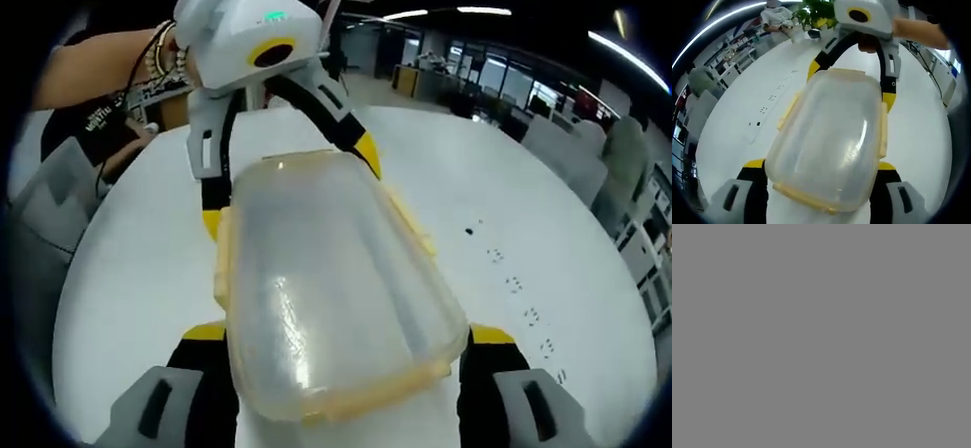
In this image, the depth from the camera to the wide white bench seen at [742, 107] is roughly 10 inches.
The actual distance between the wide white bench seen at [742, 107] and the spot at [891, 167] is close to 16 inches.
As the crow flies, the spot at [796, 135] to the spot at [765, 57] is 29 inches.
